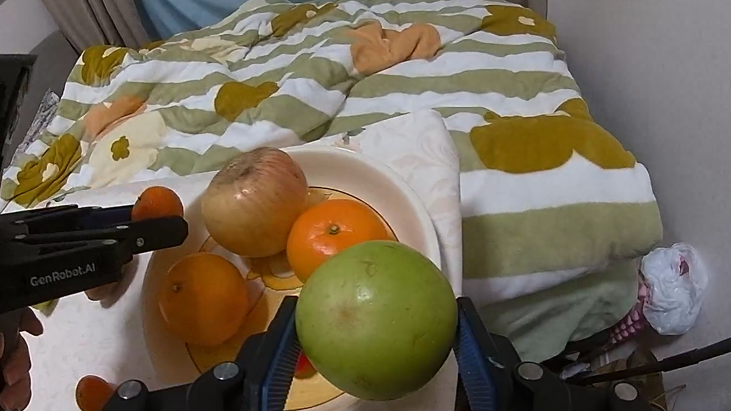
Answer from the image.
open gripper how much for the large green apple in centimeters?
5
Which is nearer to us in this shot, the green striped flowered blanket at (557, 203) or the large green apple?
large green apple
